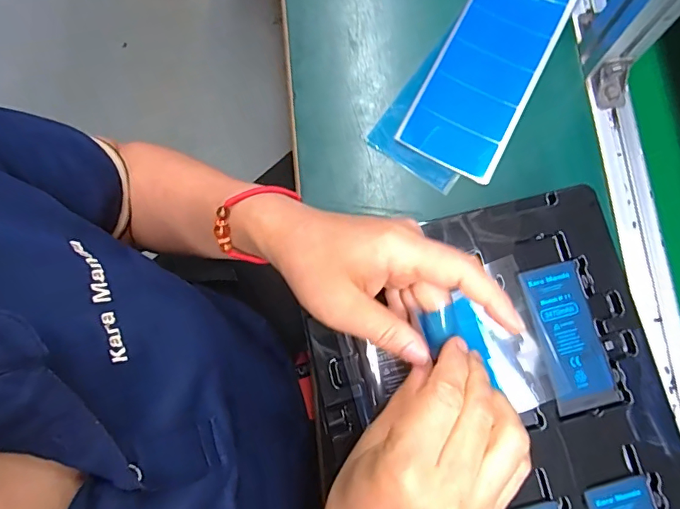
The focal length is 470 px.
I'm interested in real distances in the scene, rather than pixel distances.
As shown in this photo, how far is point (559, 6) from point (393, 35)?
0.175 m

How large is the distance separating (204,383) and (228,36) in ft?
4.475

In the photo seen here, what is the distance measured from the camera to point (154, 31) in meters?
1.423

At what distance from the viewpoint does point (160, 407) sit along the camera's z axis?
259 millimetres

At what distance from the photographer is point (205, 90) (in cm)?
152.1

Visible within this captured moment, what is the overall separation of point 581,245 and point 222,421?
27.0 centimetres

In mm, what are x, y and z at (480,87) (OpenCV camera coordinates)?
(143, -168, 454)

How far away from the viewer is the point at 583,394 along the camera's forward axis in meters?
0.310

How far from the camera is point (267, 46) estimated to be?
141.6 centimetres

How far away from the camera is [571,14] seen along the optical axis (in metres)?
0.460

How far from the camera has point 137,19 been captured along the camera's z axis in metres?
1.403

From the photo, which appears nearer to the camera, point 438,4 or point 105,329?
point 105,329

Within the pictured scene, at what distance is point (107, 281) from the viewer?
26.3 centimetres

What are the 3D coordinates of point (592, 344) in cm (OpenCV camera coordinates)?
(17.7, 6.2, 31.4)

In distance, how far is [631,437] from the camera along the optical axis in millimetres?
300

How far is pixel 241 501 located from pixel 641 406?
0.896ft

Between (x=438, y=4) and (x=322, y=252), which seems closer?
(x=322, y=252)

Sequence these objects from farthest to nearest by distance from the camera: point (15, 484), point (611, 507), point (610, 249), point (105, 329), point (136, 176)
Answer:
1. point (136, 176)
2. point (610, 249)
3. point (611, 507)
4. point (105, 329)
5. point (15, 484)

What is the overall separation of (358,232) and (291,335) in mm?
354

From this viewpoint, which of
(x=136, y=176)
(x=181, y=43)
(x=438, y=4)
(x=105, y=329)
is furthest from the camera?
(x=181, y=43)

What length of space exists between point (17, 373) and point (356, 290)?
146mm

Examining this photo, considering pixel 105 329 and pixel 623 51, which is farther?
pixel 623 51

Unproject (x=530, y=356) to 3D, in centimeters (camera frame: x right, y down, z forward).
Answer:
(13.2, 7.0, 31.6)
